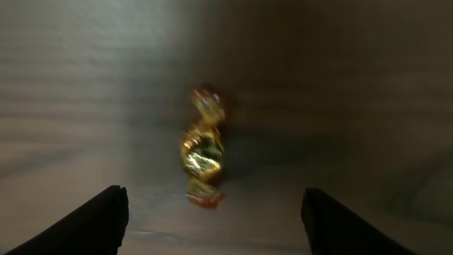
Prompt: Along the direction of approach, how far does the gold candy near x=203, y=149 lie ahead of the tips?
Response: 29 millimeters.

